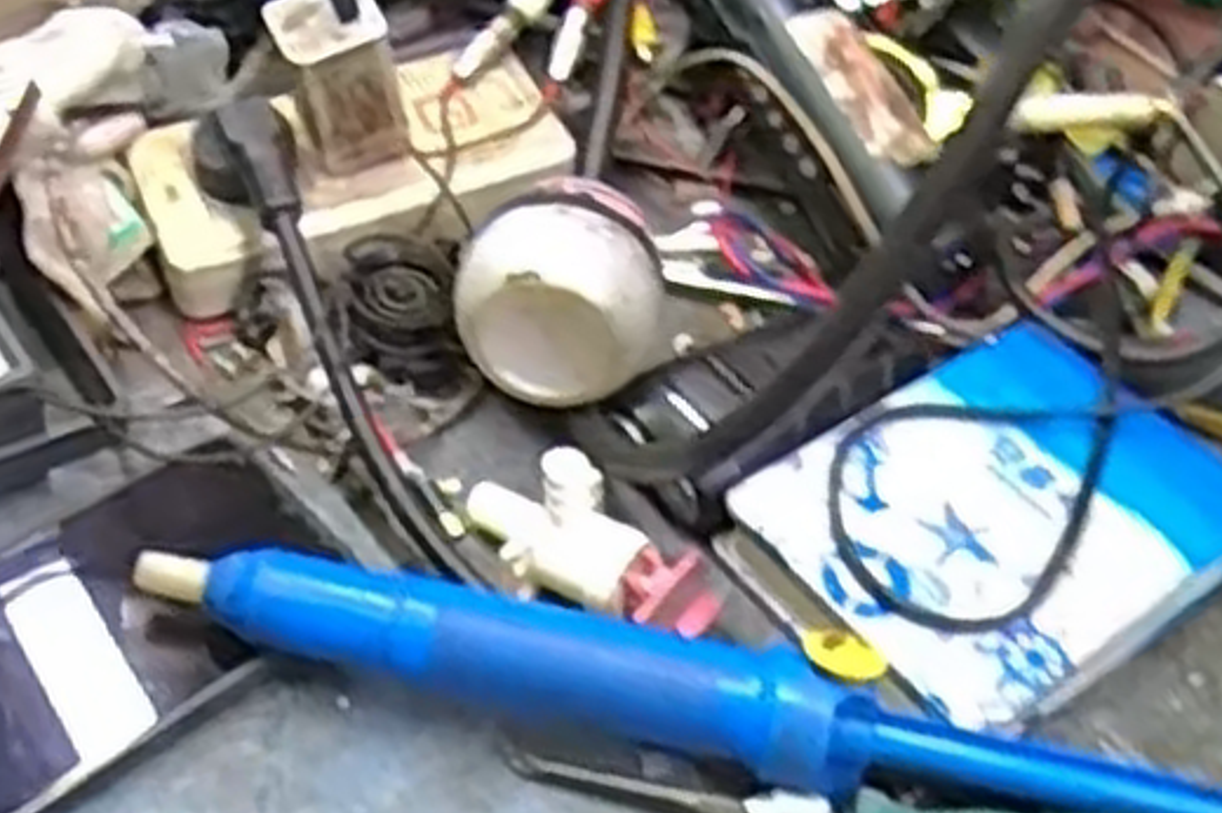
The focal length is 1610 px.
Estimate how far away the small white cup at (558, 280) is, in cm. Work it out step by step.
Edges: (558, 179), (558, 410)
True size ≈ 7.2 cm
Apparent size = 410 − 179 = 231 px
Distance = focal length × true size / apparent size = 1610 × 7.2 / 231 = 50.2 cm
